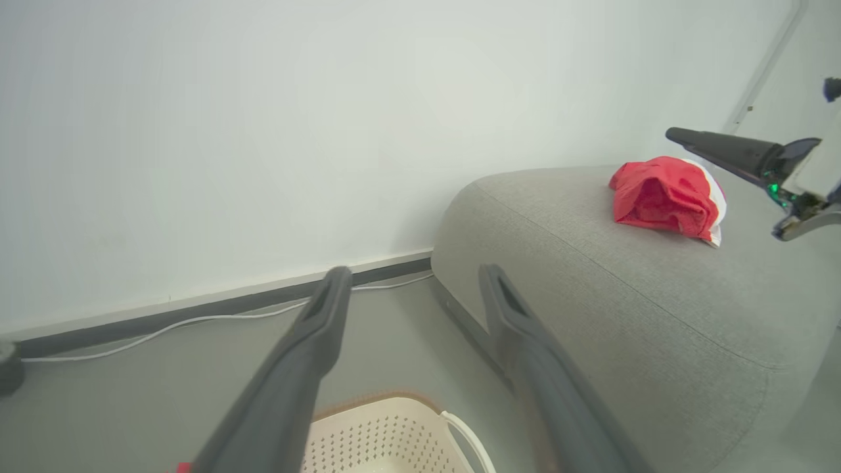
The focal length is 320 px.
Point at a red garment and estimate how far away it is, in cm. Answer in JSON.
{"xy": [670, 196], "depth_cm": 41.8}
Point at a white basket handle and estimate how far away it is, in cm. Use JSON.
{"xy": [454, 421], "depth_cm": 39.5}
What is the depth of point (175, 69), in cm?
41.8
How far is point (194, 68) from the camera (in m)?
0.428
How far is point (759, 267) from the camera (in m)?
0.413
